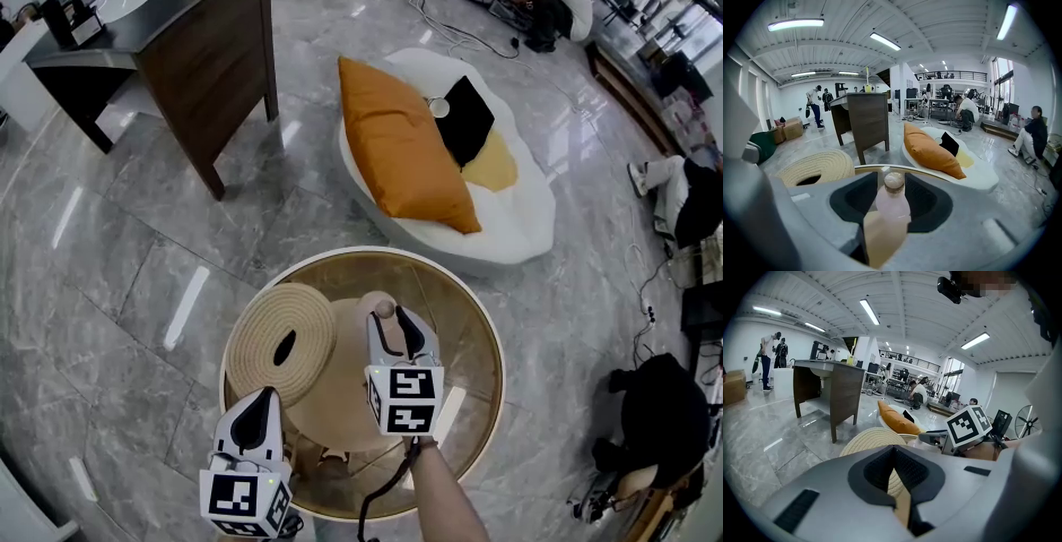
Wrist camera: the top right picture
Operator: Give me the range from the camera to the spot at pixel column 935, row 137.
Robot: Roughly 83.4 cm from the viewpoint.
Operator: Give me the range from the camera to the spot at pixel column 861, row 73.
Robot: Roughly 409.1 cm from the viewpoint.
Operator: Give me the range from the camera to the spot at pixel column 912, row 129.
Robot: Roughly 64.4 cm from the viewpoint.
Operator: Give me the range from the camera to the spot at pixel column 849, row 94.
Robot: Roughly 53.6 cm from the viewpoint.
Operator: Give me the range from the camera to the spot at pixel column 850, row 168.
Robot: Roughly 14.2 cm from the viewpoint.
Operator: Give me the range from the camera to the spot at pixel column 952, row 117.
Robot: Roughly 248.4 cm from the viewpoint.
